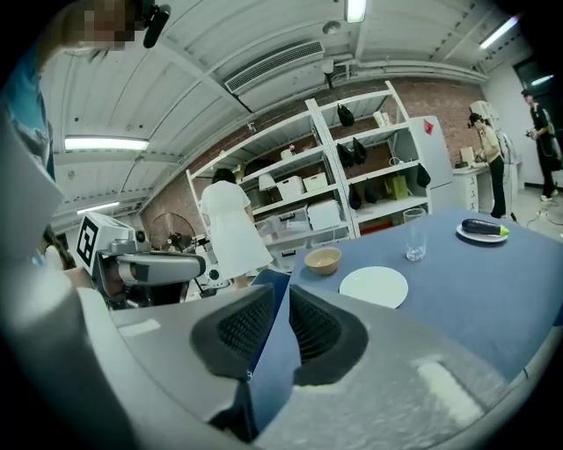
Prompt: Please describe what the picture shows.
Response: A wide-angle view past a gripper shows a table with a bowl, plates and a clear glass, with shelving and several people in the room behind it.

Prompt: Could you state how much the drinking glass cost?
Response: The price of the glass cannot be determined from the photo.

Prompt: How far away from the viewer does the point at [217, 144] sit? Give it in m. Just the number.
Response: 2.18

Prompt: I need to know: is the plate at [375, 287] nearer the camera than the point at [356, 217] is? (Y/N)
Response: Y

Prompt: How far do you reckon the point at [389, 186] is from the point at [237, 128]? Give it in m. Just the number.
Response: 2.51

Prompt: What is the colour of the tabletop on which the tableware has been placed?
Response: Blue

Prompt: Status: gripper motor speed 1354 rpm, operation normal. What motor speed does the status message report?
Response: 1354 rpm

